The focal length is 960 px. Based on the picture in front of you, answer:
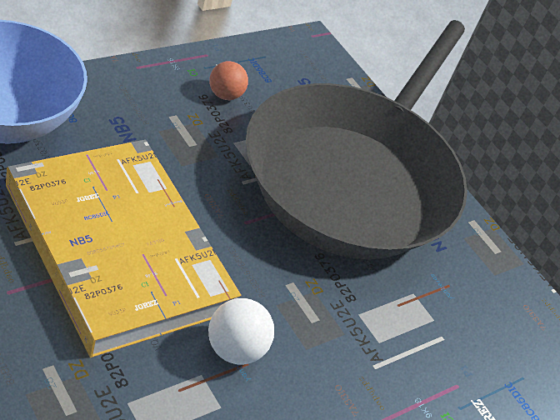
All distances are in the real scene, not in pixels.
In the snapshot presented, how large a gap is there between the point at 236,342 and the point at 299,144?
31.3 centimetres

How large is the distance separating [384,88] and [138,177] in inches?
69.14

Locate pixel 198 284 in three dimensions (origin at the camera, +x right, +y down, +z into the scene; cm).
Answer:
(-7.2, 6.6, 85.6)

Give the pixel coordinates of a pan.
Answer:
[358,164]

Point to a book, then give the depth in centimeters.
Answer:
[119, 245], 86.4 centimeters

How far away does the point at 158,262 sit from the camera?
862mm

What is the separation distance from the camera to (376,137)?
1087mm

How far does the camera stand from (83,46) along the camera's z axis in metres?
2.407

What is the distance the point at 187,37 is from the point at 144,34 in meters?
0.113

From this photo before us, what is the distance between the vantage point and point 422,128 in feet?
3.502

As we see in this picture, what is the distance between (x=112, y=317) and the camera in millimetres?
809

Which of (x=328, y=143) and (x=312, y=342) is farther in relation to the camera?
(x=328, y=143)

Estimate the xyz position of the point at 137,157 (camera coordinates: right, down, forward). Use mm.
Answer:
(-139, -51, 944)

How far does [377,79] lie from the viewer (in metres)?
2.626

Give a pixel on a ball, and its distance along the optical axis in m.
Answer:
[241,331], 0.802 m

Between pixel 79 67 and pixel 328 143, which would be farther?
pixel 328 143

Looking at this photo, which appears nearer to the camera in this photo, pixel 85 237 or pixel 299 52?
pixel 85 237

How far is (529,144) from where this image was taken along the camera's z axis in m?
1.427

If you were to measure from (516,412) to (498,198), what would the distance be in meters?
0.672

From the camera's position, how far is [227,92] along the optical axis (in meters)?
1.050
